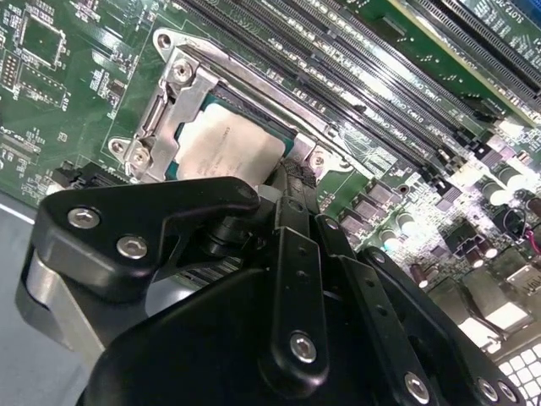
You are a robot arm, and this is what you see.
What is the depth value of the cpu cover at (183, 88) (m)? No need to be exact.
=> I'd estimate 0.14 m.
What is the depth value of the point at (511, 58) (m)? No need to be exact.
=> I'd estimate 0.12 m.
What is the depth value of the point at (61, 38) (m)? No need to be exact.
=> I'd estimate 0.14 m.
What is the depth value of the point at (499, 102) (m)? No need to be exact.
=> I'd estimate 0.11 m.
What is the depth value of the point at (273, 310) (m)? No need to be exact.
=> I'd estimate 0.07 m.
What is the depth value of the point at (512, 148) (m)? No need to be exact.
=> I'd estimate 0.15 m.
